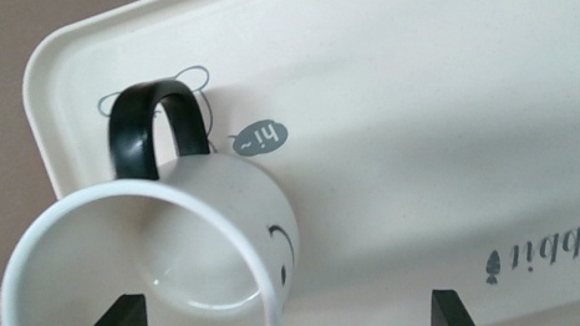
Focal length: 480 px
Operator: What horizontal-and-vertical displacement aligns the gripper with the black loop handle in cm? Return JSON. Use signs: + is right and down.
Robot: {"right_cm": -5.6, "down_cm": -5.2}
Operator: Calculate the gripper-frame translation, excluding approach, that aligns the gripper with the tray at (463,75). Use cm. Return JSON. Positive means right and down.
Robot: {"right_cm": 7.8, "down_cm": -7.8}
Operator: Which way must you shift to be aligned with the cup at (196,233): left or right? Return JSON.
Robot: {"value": "left"}
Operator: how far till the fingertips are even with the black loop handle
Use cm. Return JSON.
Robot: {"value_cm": 0.9}
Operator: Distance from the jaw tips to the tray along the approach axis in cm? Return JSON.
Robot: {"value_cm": 7.3}
